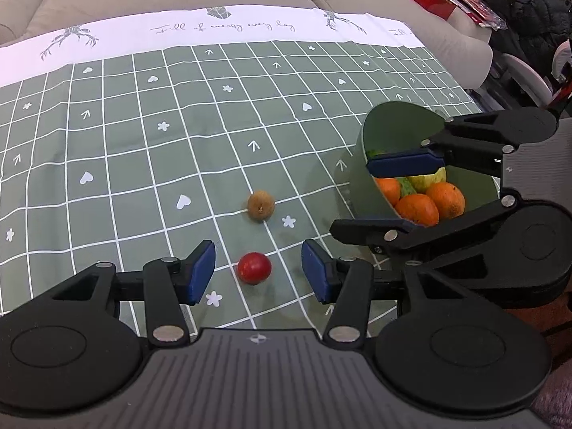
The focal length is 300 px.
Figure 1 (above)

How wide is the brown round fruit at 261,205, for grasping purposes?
~27 mm.
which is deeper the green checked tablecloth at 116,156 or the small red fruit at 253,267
The green checked tablecloth.
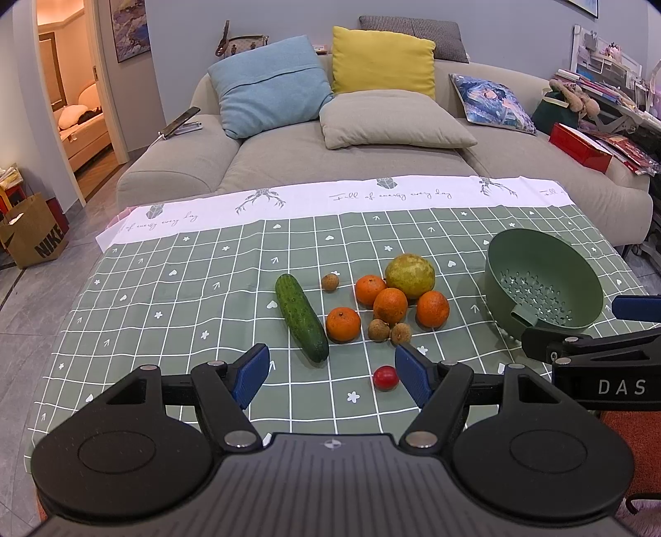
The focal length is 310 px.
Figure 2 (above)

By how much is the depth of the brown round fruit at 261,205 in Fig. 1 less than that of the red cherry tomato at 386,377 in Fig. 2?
47 mm.
